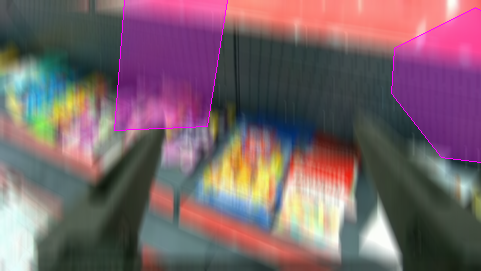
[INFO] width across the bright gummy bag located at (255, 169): 162 mm.
